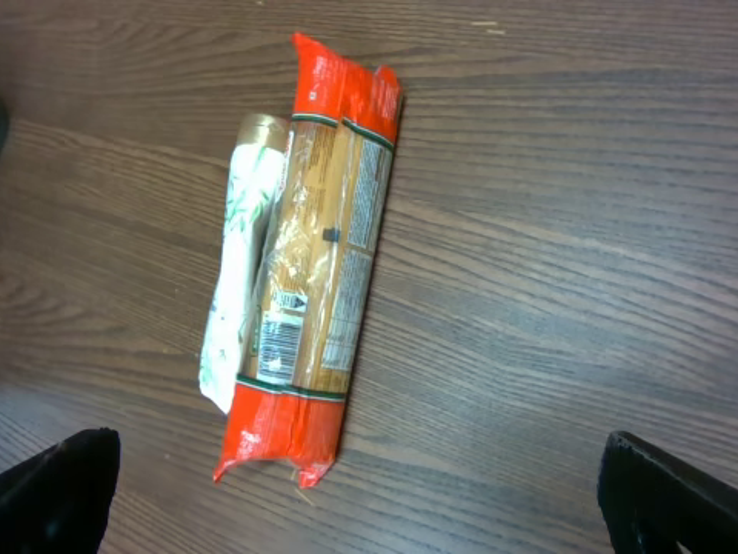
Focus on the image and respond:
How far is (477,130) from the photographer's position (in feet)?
1.177

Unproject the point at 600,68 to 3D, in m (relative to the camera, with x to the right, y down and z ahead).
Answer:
(0.156, -0.141, 0.338)

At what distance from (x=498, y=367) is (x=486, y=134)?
0.532ft

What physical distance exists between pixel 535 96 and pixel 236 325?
26.1 cm

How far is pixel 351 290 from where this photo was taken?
0.342 m

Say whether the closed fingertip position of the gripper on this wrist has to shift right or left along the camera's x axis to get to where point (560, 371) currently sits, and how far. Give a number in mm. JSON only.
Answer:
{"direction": "right", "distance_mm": 122}

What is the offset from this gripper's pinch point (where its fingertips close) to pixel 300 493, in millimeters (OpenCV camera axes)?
(-46, 120, 260)

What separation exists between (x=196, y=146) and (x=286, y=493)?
11.86 inches

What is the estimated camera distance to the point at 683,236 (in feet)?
0.998

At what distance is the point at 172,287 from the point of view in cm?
42.4

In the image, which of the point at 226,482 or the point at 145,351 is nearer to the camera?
the point at 226,482

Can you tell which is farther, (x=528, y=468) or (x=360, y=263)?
(x=360, y=263)

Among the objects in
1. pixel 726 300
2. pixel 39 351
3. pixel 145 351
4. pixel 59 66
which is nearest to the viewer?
pixel 726 300

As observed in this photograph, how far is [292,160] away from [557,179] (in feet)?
0.586

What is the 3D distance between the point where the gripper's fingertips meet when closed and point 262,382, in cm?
23.1

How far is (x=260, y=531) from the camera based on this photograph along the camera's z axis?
0.360 m

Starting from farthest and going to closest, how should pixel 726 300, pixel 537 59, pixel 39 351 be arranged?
pixel 39 351
pixel 537 59
pixel 726 300

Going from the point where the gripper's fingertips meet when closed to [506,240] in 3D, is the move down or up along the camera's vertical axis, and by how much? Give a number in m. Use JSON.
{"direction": "up", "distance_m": 0.059}

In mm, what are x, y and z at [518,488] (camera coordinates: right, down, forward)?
(92, 130, 309)

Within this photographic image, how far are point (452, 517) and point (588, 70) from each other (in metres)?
0.310

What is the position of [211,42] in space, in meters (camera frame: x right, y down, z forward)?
(-0.147, -0.219, 0.459)

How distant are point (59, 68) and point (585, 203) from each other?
54.7 cm

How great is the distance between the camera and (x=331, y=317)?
0.331 metres

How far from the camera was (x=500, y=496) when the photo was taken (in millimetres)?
312

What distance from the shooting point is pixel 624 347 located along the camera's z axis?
304mm

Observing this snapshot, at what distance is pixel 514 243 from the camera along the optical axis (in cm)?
33.6
